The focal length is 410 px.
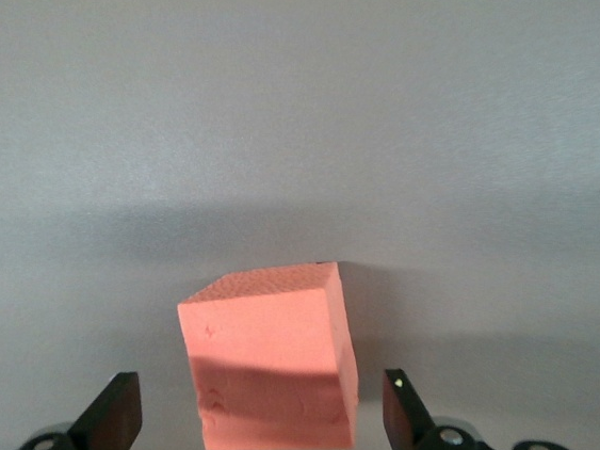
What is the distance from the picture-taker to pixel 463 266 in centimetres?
19.4

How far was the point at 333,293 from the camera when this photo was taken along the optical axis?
6.66 inches

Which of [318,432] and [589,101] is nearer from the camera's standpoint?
[318,432]

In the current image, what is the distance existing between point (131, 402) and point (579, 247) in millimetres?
194

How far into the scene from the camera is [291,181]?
20.5 centimetres

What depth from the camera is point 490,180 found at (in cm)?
18.8

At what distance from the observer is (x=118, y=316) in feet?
0.754

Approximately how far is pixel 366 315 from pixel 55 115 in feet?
0.658

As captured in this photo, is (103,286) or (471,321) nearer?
(471,321)

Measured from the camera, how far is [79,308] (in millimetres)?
234

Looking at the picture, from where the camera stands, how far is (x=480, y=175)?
189 millimetres

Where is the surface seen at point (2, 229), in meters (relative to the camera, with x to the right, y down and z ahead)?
(-0.177, 0.003, 0.239)

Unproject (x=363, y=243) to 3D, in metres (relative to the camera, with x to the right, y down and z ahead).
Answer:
(0.031, 0.009, 0.202)

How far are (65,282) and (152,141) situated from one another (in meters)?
0.098

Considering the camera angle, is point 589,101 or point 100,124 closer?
point 589,101

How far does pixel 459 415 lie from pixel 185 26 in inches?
9.30

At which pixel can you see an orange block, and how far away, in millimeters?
[272,357], 153 millimeters

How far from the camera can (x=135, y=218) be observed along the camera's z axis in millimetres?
223
